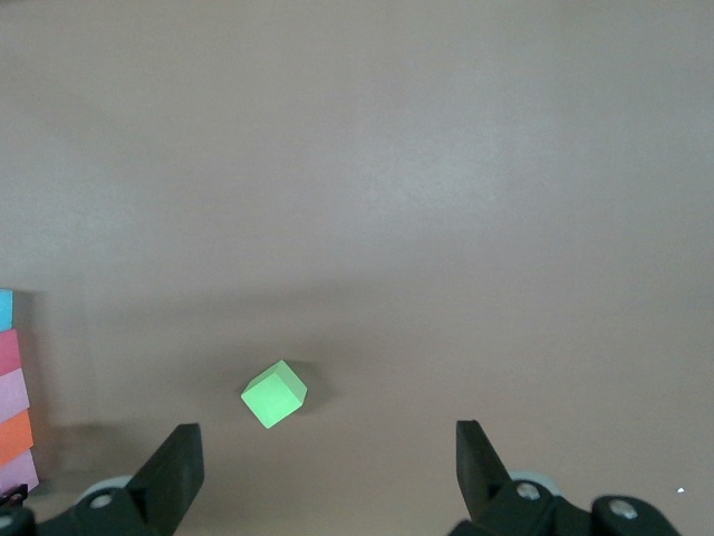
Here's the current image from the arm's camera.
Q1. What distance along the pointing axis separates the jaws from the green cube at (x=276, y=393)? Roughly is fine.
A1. Roughly 0.40 m

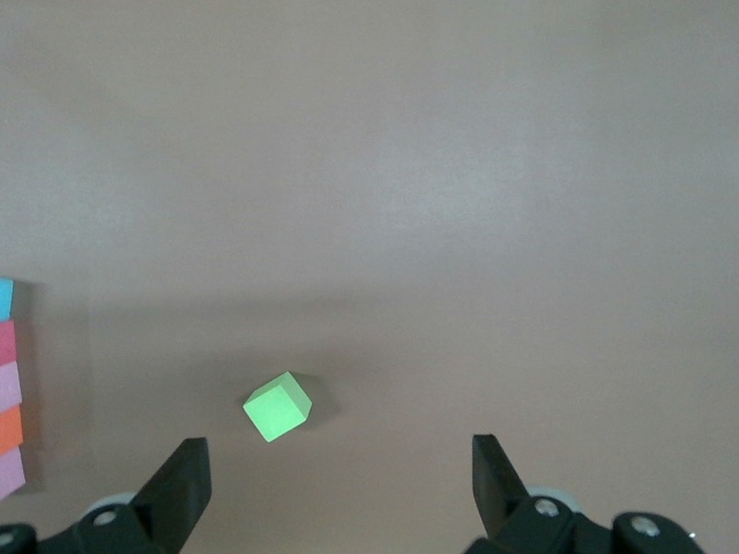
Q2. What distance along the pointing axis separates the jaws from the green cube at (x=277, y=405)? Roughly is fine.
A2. Roughly 0.40 m

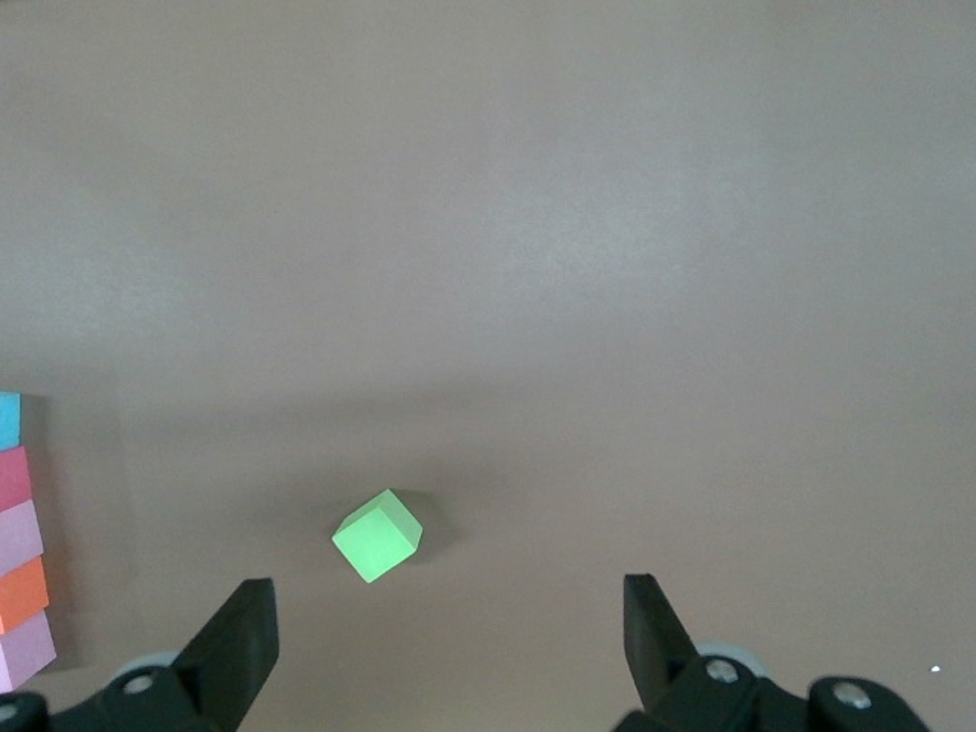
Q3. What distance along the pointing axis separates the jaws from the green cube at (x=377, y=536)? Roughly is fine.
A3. Roughly 0.40 m

